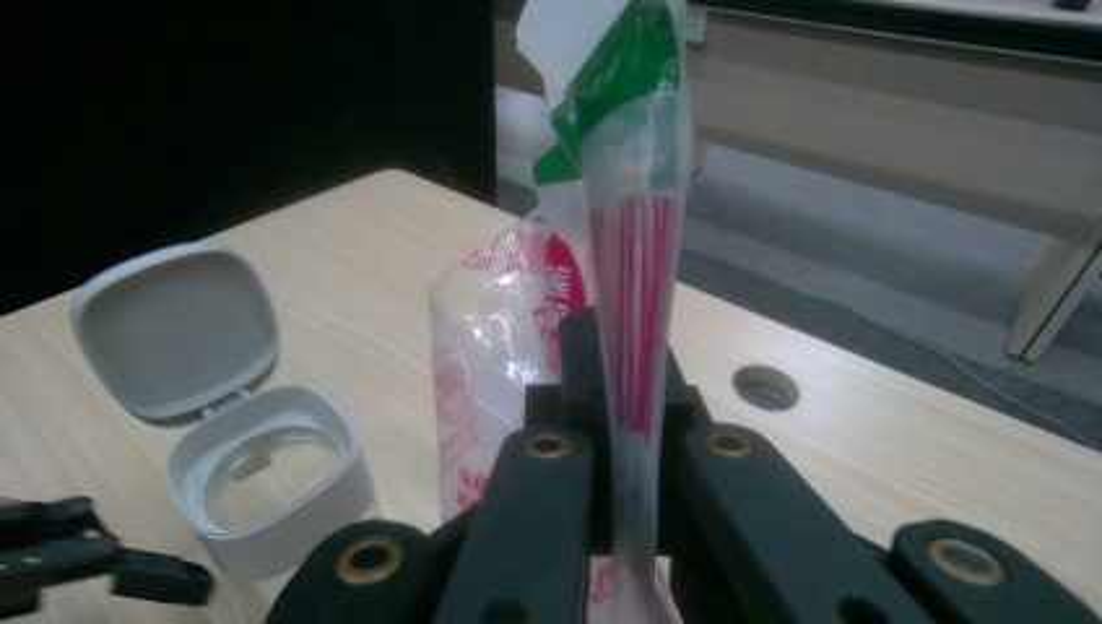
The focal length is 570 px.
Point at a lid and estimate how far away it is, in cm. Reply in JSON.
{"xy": [172, 318], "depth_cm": 24.8}
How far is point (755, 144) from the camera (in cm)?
157.8
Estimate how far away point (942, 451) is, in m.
0.39
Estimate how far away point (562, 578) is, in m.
0.05
